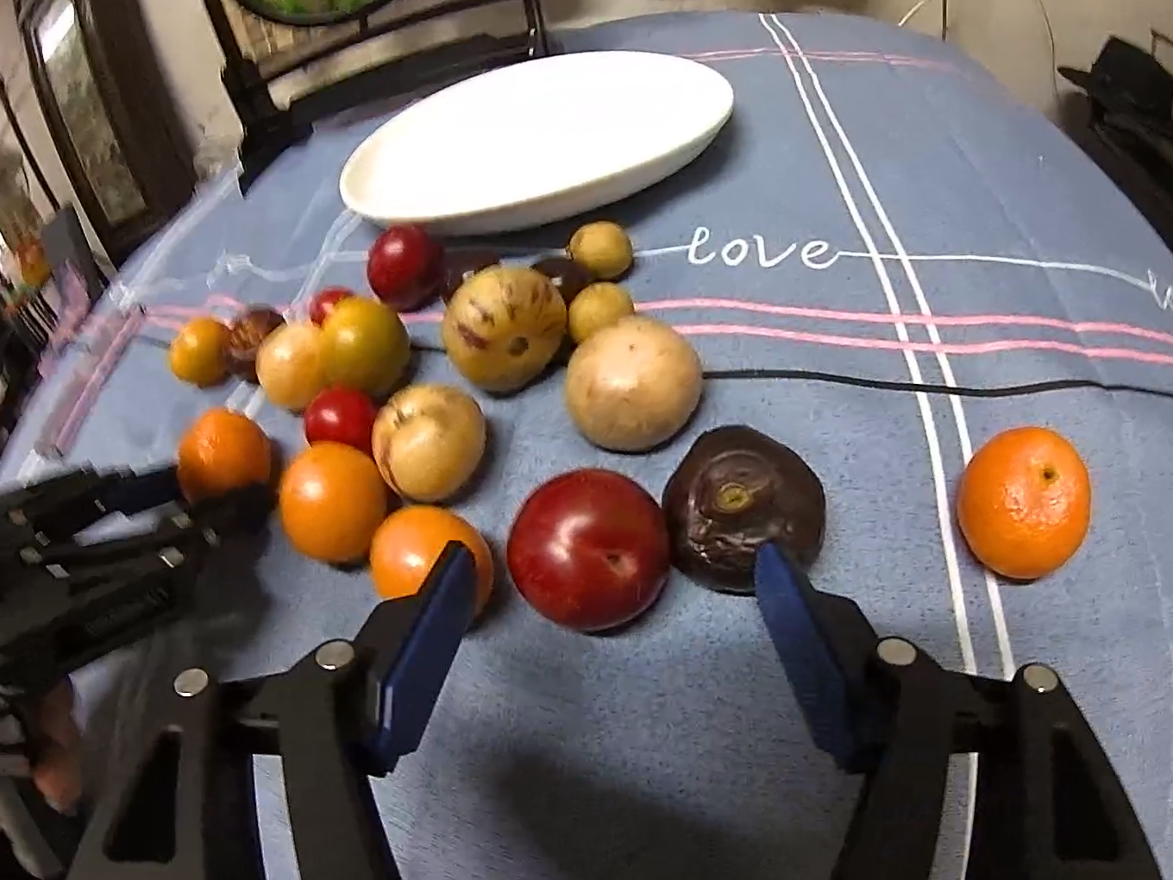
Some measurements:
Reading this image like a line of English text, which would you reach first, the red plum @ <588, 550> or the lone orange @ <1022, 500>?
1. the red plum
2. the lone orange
1.
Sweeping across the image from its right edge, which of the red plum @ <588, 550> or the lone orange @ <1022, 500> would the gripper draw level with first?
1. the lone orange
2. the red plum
1.
